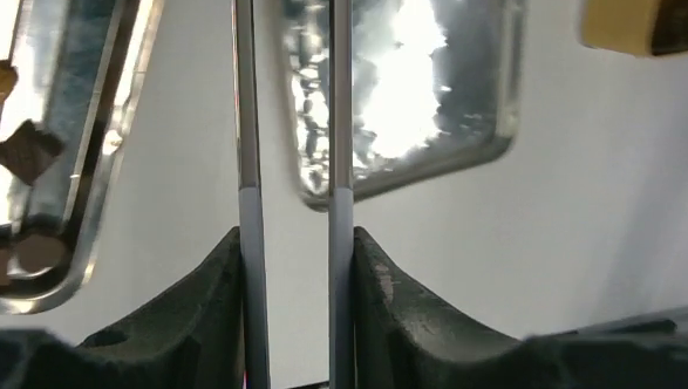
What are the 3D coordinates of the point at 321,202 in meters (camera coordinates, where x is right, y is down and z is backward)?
(-0.017, 0.005, -0.369)

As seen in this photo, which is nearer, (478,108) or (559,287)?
(478,108)

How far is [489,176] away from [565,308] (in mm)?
228

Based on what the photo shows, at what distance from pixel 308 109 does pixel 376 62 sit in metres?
0.057

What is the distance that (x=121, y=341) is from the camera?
2.62 inches

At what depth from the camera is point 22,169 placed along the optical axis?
10.36 inches

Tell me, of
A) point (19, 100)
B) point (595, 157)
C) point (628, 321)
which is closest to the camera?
point (19, 100)

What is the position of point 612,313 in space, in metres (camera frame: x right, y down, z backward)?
(0.312, 0.138, -0.621)

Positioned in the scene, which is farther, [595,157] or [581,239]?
[581,239]

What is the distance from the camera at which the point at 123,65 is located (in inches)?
10.73

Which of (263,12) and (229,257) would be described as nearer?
(229,257)

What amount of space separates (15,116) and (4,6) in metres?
0.058

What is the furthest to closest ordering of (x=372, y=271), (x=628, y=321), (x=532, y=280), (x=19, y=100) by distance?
(x=628, y=321) → (x=532, y=280) → (x=19, y=100) → (x=372, y=271)

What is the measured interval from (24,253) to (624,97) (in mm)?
491

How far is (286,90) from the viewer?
1.056 ft

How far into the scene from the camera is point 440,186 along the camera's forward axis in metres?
0.417

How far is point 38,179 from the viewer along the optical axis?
278 millimetres

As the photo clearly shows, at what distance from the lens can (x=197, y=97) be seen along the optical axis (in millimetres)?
301

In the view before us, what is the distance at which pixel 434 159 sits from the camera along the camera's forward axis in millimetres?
400

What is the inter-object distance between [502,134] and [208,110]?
240 millimetres

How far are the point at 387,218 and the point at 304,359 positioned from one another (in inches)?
5.54

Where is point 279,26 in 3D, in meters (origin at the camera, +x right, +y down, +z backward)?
(-0.040, -0.102, -0.301)

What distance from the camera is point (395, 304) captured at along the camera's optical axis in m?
0.088
